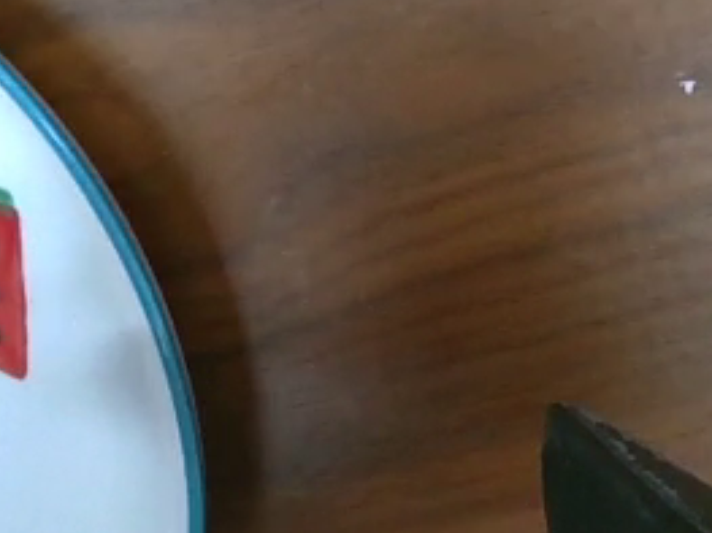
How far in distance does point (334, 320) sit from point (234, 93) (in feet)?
0.141

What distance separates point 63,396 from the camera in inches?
7.25

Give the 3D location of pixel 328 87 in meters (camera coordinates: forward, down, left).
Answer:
(0.174, -0.029, 0.005)

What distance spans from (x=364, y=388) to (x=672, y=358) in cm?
5.3

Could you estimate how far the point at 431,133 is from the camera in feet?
0.572

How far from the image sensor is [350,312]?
18.5 cm

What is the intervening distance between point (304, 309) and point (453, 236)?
2.9 cm

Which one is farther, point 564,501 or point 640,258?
point 640,258

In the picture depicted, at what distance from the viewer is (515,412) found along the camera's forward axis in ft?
0.612

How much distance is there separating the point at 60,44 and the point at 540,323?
94mm

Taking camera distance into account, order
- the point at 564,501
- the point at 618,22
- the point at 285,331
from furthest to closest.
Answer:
the point at 285,331, the point at 618,22, the point at 564,501

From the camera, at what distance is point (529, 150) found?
0.568ft

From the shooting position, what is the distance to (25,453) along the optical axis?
189 millimetres

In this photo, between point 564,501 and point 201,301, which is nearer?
point 564,501

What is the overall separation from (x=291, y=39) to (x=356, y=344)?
5.4 centimetres

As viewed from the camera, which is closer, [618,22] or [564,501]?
[564,501]

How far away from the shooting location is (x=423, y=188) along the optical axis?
17.7cm

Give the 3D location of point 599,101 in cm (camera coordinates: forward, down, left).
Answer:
(17.0, -2.6, -3.9)

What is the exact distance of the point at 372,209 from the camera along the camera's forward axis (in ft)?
0.587

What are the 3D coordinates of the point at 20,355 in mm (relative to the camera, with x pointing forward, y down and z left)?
(184, 16, 59)

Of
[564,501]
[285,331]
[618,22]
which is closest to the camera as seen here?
[564,501]

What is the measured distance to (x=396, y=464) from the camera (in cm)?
19.2

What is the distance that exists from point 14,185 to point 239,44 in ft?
0.144
